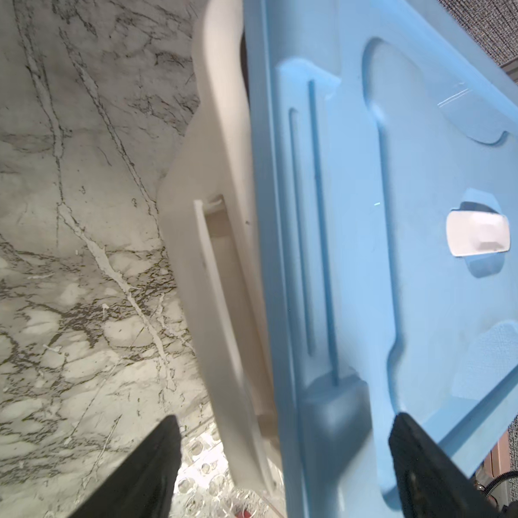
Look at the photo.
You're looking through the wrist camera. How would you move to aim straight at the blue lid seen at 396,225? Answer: Right 53 mm, up 44 mm
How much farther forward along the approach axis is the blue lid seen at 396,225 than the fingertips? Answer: 64 mm
